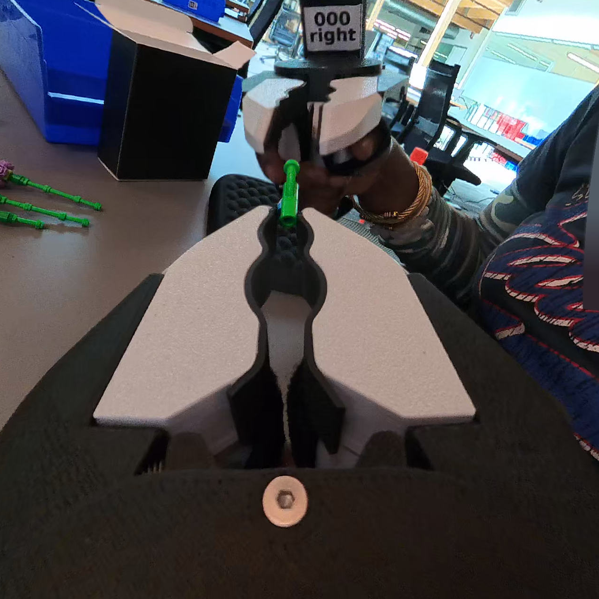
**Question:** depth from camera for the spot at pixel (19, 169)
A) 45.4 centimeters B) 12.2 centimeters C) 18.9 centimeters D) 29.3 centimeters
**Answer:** D

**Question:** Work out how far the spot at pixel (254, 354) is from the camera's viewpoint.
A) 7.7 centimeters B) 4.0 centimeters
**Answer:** A

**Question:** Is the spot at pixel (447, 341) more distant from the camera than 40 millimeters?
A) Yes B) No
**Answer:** A

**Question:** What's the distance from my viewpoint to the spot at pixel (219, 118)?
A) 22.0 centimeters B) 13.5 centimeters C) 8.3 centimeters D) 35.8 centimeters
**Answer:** D

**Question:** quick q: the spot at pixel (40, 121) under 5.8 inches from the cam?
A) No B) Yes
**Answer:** A

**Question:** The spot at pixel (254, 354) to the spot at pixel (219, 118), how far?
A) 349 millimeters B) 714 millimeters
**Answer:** A

